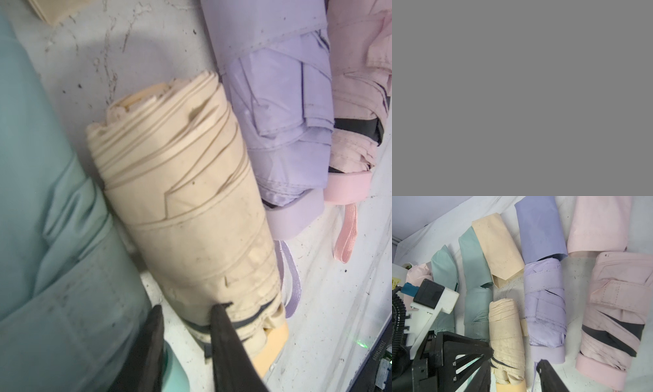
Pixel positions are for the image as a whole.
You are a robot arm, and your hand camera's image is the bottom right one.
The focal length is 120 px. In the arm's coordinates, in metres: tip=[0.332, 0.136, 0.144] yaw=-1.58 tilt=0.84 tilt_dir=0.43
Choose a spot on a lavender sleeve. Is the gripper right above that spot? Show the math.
Lavender sleeve: pixel (539, 230)
Going straight down, the gripper lands at: (543, 353)
Gap right in the image ≈ 0.007 m (as if seen from straight overhead; perspective puts the point's pixel left of the landing spot)
Gap up in the image ≈ 0.202 m
Image right, in the arm's axes = (cos(yaw), sin(yaw)) = (cos(-1.58), sin(-1.58)) = (-0.009, -1.000)
Image up, in the arm's axes = (-sin(yaw), cos(yaw)) = (1.000, -0.009)
Move = gap right · image right + gap up · image up = 0.007 · (-0.009, -1.000) + 0.202 · (1.000, -0.009) = (0.202, -0.009) m
Target = tip + move = (0.332, 0.136) + (0.202, -0.009) = (0.534, 0.127) m
Length of the move = √(0.202² + (-0.009)²) = 0.202 m
Lined up (within 0.02 m)? 0.202 ≥ 0.02, so no
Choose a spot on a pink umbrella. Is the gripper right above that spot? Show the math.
Pink umbrella: pixel (616, 314)
Going straight down, the gripper lands at: (543, 353)
Gap right in the image ≈ 0.096 m
Gap up in the image ≈ 0.048 m
Image right, in the arm's axes = (cos(yaw), sin(yaw)) = (cos(-1.58), sin(-1.58)) = (-0.009, -1.000)
Image up, in the arm's axes = (-sin(yaw), cos(yaw)) = (1.000, -0.009)
Move = gap right · image right + gap up · image up = 0.096 · (-0.009, -1.000) + 0.048 · (1.000, -0.009) = (0.047, -0.096) m
Target = tip + move = (0.332, 0.136) + (0.047, -0.096) = (0.379, 0.040) m
Length of the move = √(0.047² + (-0.096)²) = 0.107 m
Lined up (within 0.02 m)? 0.107 ≥ 0.02, so no
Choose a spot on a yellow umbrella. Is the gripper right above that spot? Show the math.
Yellow umbrella: pixel (506, 335)
Going straight down, the gripper lands at: (543, 353)
Gap right in the image ≈ -0.058 m
Gap up in the image ≈ 0.025 m
Image right, in the arm's axes = (cos(yaw), sin(yaw)) = (cos(-1.58), sin(-1.58)) = (-0.009, -1.000)
Image up, in the arm's axes = (-sin(yaw), cos(yaw)) = (1.000, -0.009)
Move = gap right · image right + gap up · image up = -0.058 · (-0.009, -1.000) + 0.025 · (1.000, -0.009) = (0.026, 0.058) m
Target = tip + move = (0.332, 0.136) + (0.026, 0.058) = (0.358, 0.194) m
Length of the move = √(0.026² + 0.058²) = 0.064 m
Lined up (within 0.02 m)? 0.064 ≥ 0.02, so no
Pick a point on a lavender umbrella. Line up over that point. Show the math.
Lavender umbrella: pixel (545, 306)
Going straight down, the gripper lands at: (543, 353)
Gap right in the image ≈ 0.009 m
Gap up in the image ≈ 0.067 m
Image right, in the arm's axes = (cos(yaw), sin(yaw)) = (cos(-1.58), sin(-1.58)) = (-0.009, -1.000)
Image up, in the arm's axes = (-sin(yaw), cos(yaw)) = (1.000, -0.009)
Move = gap right · image right + gap up · image up = 0.009 · (-0.009, -1.000) + 0.067 · (1.000, -0.009) = (0.067, -0.010) m
Target = tip + move = (0.332, 0.136) + (0.067, -0.010) = (0.399, 0.126) m
Length of the move = √(0.067² + (-0.010)²) = 0.068 m
Already lined up (within 0.02 m)? 0.068 ≥ 0.02, so no
